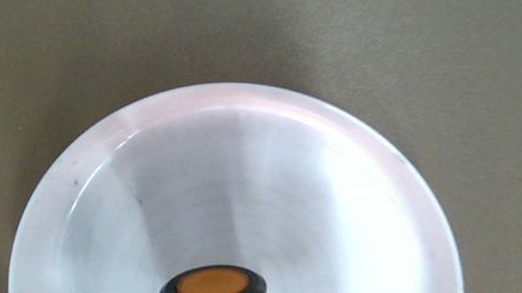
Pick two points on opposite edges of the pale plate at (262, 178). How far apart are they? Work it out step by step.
True size ≈ 17.5 cm
Edge pixels: (19, 228), (453, 243)
Size in the image = sqrt((453 - 19)^2 + (243 - 228)^2) = 434 px
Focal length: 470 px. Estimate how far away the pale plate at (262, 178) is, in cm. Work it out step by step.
Distance = focal length * true size / size in the image = 470 * 17.5 / 434 = 19.0 cm
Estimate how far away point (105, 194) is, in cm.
19.1
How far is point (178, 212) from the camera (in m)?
0.193
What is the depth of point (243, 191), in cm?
19.0
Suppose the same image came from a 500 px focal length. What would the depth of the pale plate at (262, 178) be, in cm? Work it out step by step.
Distance = focal length * true size / size in the image = 500 * 17.5 / 434 = 20.2 cm
